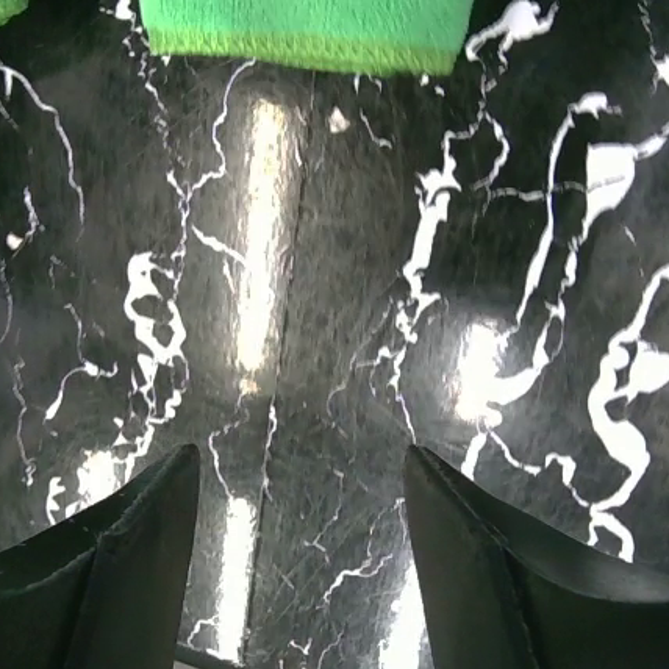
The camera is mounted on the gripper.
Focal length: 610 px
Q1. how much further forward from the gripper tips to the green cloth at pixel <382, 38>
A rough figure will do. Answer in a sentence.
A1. That'd be 3 in.

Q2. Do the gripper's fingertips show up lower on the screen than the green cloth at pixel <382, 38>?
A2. Yes.

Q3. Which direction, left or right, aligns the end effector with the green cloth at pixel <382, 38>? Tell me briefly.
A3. Should be right.

